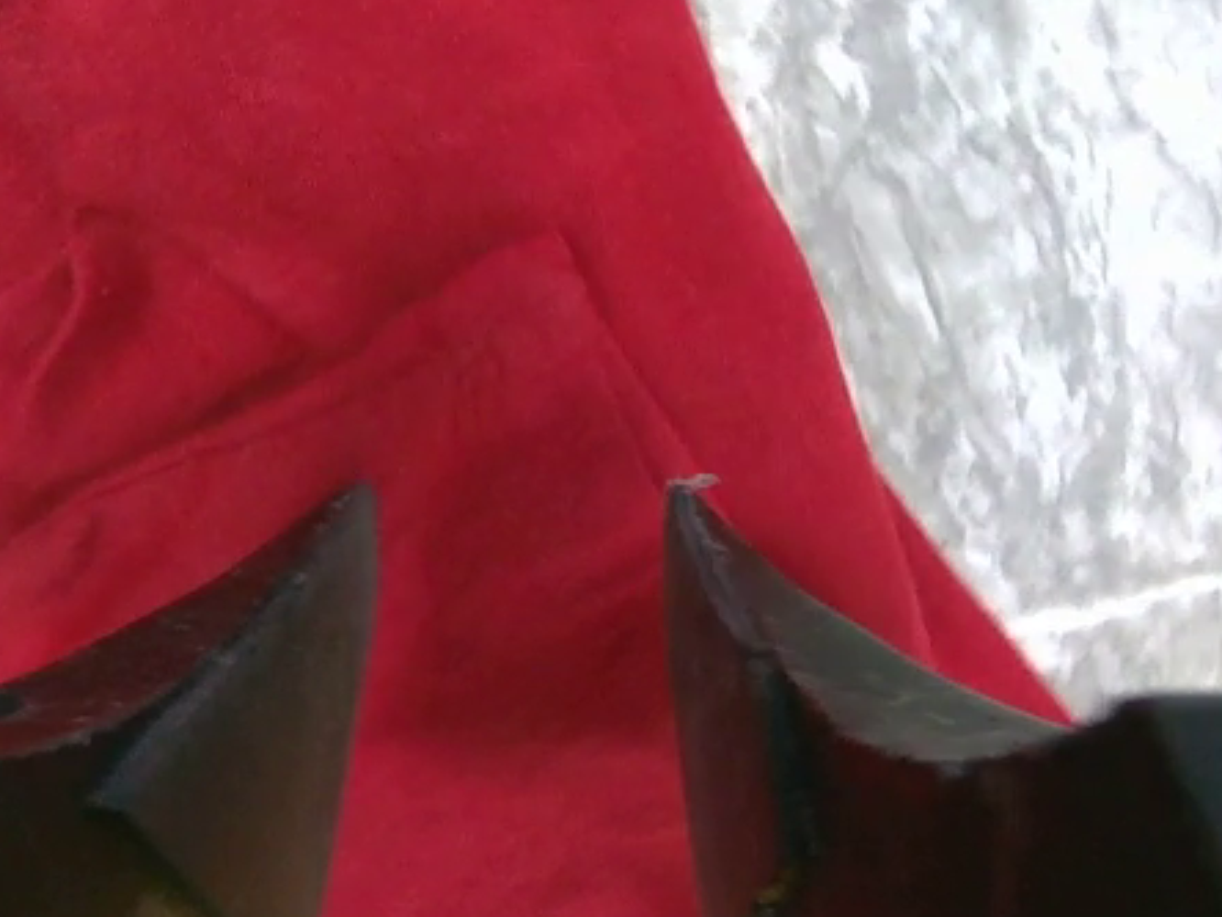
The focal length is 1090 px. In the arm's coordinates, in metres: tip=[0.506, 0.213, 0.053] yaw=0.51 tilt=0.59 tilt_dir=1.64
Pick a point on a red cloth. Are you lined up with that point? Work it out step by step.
Red cloth: at (191, 125)
Going straight down, the gripper lands at: (481, 451)
Gap right in the picture ≈ -0.038 m
Gap up in the picture ≈ 0.051 m
Picture right, in the arm's axes = (cos(yaw), sin(yaw)) = (cos(0.51), sin(0.51)) = (0.873, 0.488)
Picture up, in the arm's axes = (-sin(yaw), cos(yaw)) = (-0.488, 0.873)
Move = gap right × picture right + gap up × picture up = -0.038 × (0.873, 0.488) + 0.051 × (-0.488, 0.873) = (-0.058, 0.026) m
New position = tip + move = (0.506, 0.213) + (-0.058, 0.026) = (0.448, 0.239) m
Length of the move = √((-0.058)² + 0.026²) = 0.064 m
Lined up (within 0.02 m)? 0.064 ≥ 0.02, so no
